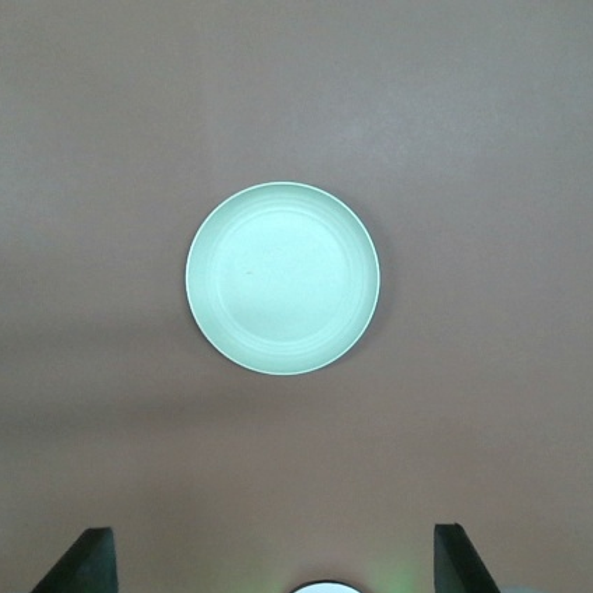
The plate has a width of 22 cm.
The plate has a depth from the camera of 64 cm.
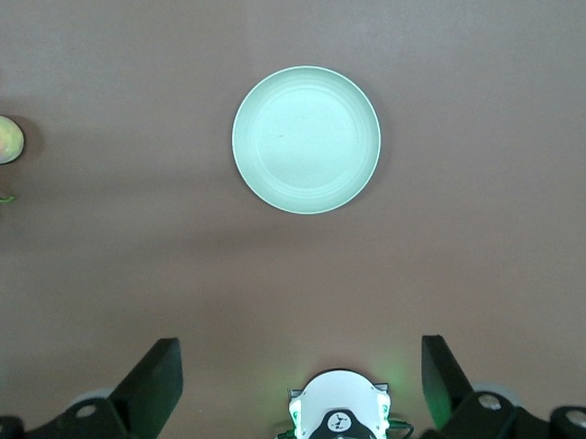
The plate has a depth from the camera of 63 cm.
